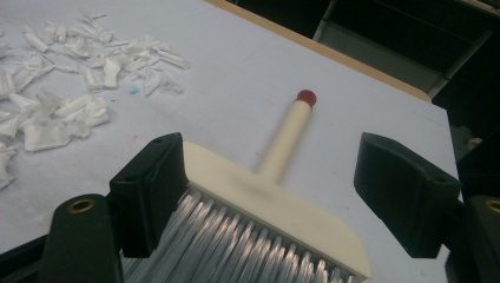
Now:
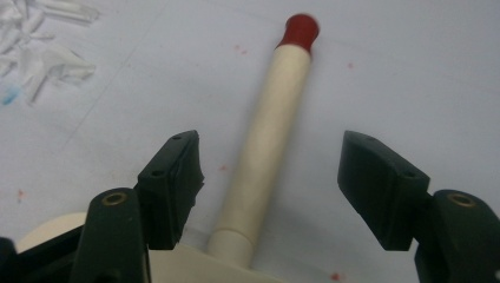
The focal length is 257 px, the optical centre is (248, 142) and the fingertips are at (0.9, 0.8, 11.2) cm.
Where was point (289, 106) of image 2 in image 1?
[299, 130]
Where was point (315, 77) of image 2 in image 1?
[313, 123]
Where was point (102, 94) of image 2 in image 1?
[188, 103]
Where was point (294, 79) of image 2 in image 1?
[303, 117]
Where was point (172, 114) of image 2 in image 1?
[228, 122]
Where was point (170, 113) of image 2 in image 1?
[227, 121]
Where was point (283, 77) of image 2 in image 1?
[297, 114]
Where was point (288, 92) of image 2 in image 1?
[298, 123]
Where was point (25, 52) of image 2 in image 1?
[147, 72]
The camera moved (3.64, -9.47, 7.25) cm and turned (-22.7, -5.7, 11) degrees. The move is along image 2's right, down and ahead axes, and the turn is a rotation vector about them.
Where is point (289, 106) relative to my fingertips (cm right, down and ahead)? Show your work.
Same point in image 1: (299, 130)
Lens distortion: small
Without the rotation = (299, 130) rotated by (22.7, 5.7, -11) degrees = (319, 5)
Parallax in y = 5 - 106 = -101 px
Pixels from centre = 5 - 142 = -137 px
Depth = (focal length · move down - pixels from centre · move ahead) / parallax = (257 · (-9.47) - (-137) · 7.25) / (-101) = (-2433.79 - (-993.25)) / (-101) = -1440.54 / (-101) = 14.3 cm
Right of the camera = (x - centre x) · depth / focal length = (289 - 248) · 14.3 / 257 = 2.3 cm
Down from the camera = (y - centre y) · depth / focal length = (106 - 142) · 14.3 / 257 = -2.0 cm
Offset = (right, down, depth) - fingertips = (2.3, -2.0, 14.3) - (0.9, 0.8, 11.2) = (1.4, -2.8, 3.1) cm
If I closed now, would that point be between the fingertips? no
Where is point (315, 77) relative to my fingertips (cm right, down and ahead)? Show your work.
Same point in image 1: (313, 123)
Lens distortion: small
Without the rotation = (313, 123) rotated by (22.7, 5.7, -11) degrees = (335, -8)
Parallax in y = -8 - 77 = -85 px
Pixels from centre = -8 - 142 = -150 px
Depth = (focal length · move down - pixels from centre · move ahead) / parallax = (257 · (-9.47) - (-150) · 7.25) / (-85) = (-2433.79 - (-1087.5)) / (-85) = -1346.29 / (-85) = 15.8 cm
Right of the camera = (x - centre x) · depth / focal length = (315 - 248) · 15.8 / 257 = 4.1 cm
Down from the camera = (y - centre y) · depth / focal length = (77 - 142) · 15.8 / 257 = -4.0 cm
Offset = (right, down, depth) - fingertips = (4.1, -4.0, 15.8) - (0.9, 0.8, 11.2) = (3.2, -4.8, 4.6) cm
If I closed now, would that point be between the fingertips? no
